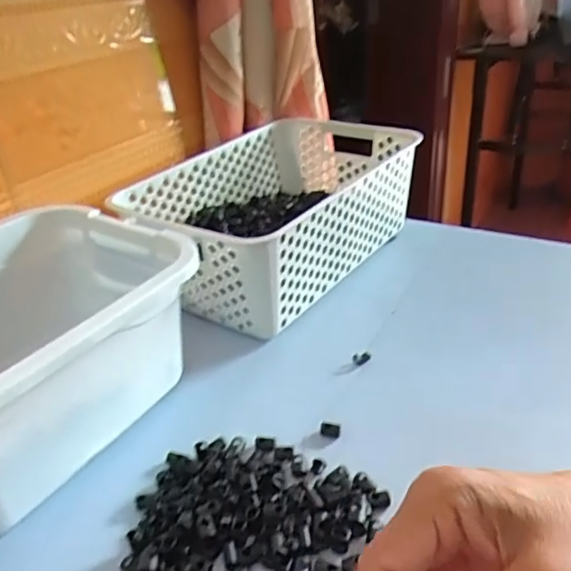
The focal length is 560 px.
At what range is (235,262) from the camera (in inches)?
18.44

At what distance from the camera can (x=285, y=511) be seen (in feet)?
1.132

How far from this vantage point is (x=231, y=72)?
62.8cm

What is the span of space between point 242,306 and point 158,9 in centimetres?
32.6

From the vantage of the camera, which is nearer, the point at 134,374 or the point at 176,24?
the point at 134,374

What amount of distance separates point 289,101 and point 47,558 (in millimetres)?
548

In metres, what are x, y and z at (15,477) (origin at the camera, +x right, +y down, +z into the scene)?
(-0.167, 0.119, 0.347)

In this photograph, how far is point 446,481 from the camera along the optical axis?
0.225 m

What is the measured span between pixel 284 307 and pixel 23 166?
0.840 ft

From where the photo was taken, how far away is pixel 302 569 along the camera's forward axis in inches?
12.62

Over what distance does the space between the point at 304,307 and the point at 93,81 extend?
293mm

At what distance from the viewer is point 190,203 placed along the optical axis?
62.3 cm

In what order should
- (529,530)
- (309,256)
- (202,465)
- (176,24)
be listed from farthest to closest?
1. (176,24)
2. (309,256)
3. (202,465)
4. (529,530)

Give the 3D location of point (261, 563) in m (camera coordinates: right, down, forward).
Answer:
(-0.014, 0.162, 0.328)

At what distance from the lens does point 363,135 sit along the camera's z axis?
657mm

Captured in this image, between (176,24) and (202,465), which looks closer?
(202,465)

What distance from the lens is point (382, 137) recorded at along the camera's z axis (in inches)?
25.26

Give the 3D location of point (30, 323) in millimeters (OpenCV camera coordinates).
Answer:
(-223, 33, 491)

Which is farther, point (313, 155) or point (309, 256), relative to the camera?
point (313, 155)

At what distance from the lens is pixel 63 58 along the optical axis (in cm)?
49.3

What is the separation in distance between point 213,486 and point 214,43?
0.468m

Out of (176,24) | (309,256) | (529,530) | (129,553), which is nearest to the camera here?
(529,530)

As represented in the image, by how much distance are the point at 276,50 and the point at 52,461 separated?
0.499 metres
